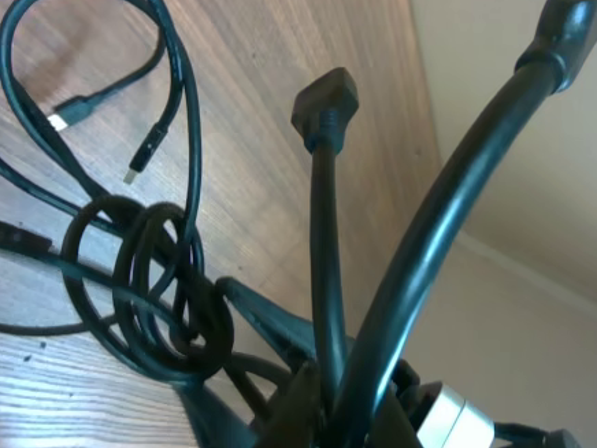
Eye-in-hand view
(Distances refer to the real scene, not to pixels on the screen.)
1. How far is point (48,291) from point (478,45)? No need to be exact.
51 cm
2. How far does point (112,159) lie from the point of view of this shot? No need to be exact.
36 cm
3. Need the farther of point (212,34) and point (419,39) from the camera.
point (419,39)
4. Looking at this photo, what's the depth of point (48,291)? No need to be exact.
37 cm
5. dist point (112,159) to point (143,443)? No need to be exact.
37 cm
